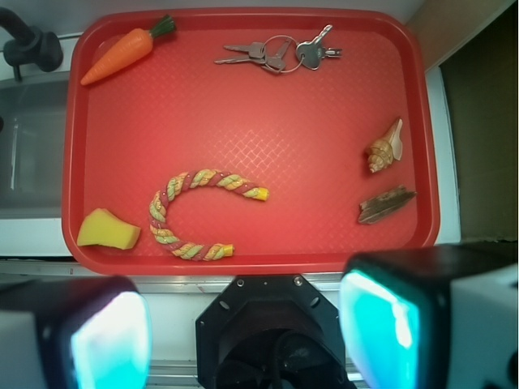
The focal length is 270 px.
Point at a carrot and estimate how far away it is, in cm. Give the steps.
Position in the image: (122, 53)
Edges: (81, 80), (174, 21)
Apparent size = √((174 - 81)² + (80 - 21)²) = 110 px
Real size ≈ 12.9 cm
Depth = focal length × real size / apparent size = 270 × 12.9 / 110 = 31.7 cm
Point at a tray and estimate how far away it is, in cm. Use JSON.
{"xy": [323, 121], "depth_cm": 30.8}
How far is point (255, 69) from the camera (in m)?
0.31
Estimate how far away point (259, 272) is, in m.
0.28
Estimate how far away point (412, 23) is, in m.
0.31
